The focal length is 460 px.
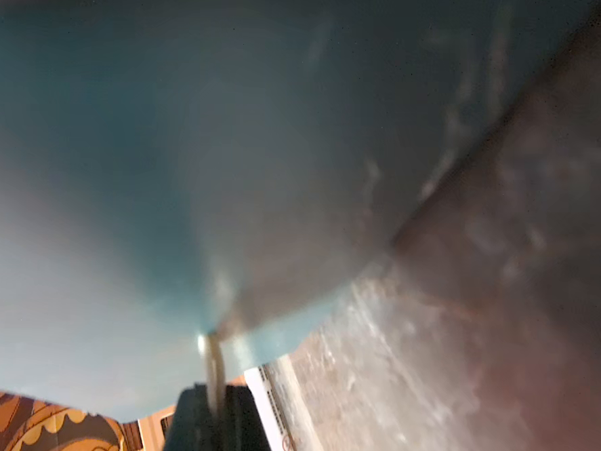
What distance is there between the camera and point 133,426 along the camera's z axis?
1.073 ft

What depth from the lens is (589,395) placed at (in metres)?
0.065

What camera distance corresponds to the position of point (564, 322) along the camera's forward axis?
6.4cm

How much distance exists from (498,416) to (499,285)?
0.080 feet

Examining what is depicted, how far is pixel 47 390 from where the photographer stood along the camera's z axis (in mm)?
87

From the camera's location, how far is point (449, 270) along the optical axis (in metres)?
0.082

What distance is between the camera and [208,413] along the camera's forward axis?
0.292 ft

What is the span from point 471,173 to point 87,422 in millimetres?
342

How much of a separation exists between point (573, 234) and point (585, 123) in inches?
0.49

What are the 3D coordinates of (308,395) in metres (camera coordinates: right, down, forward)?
(0.001, 0.069, 0.222)

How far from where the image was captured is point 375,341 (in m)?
0.125

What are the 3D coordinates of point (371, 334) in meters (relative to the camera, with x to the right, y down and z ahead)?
(0.016, 0.025, 0.126)

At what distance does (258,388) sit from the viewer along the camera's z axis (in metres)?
0.311

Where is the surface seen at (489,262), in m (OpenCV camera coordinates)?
(0.026, 0.004, 0.073)

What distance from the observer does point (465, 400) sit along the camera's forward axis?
93mm
